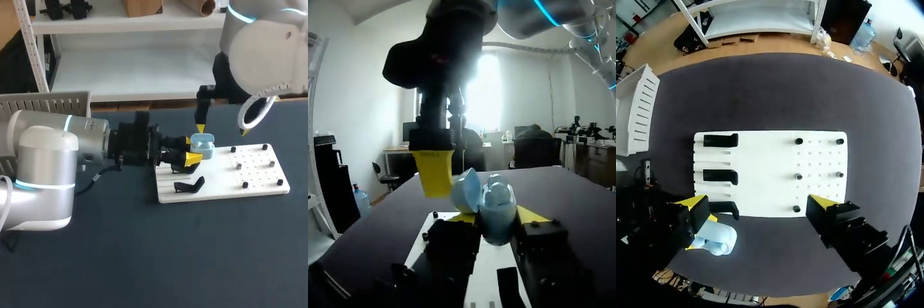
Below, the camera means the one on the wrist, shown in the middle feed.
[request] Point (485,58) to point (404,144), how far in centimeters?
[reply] About 223.4 centimeters
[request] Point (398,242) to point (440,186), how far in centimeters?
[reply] About 21.3 centimeters
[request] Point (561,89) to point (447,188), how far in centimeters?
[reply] About 322.6 centimeters
